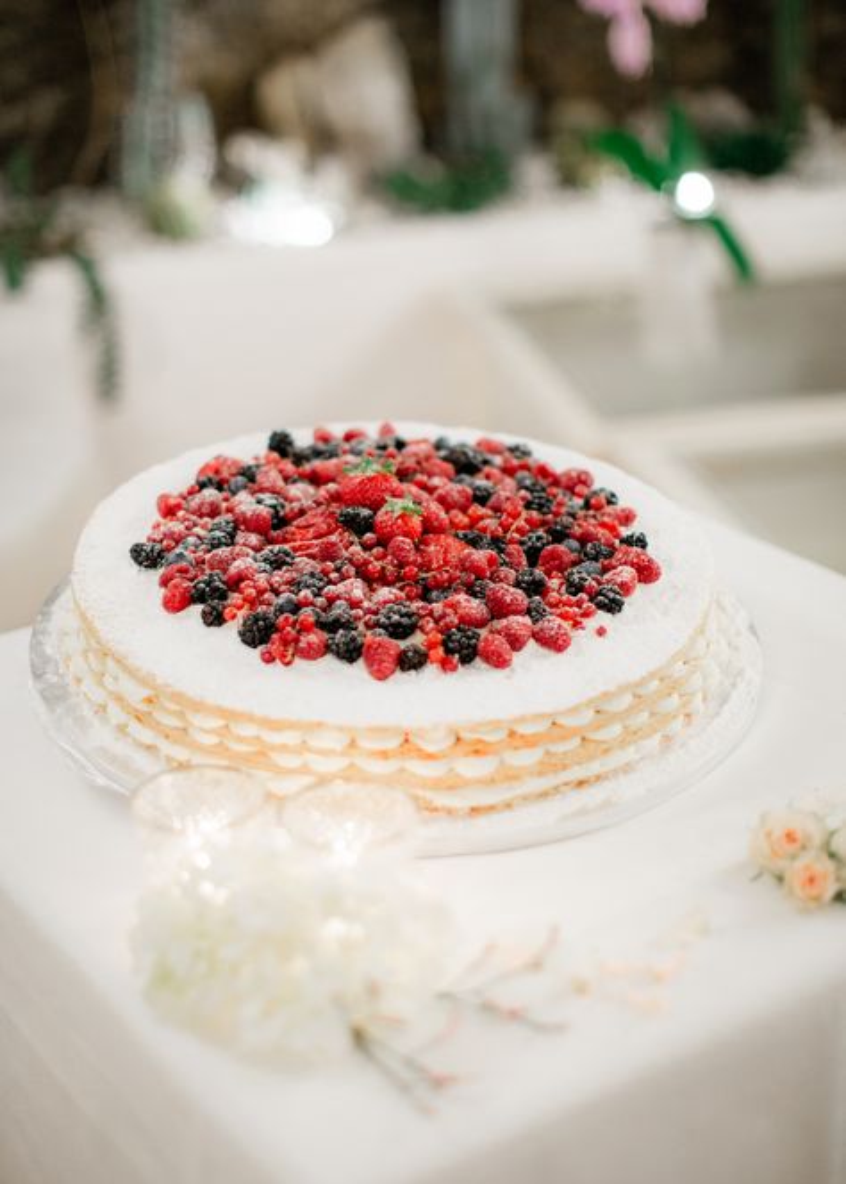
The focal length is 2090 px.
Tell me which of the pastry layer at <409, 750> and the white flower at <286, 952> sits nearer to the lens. The white flower
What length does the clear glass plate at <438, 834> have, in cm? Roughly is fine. 41 cm
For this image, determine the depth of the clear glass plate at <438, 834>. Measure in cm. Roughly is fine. 121 cm
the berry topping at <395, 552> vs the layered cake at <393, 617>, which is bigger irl The layered cake
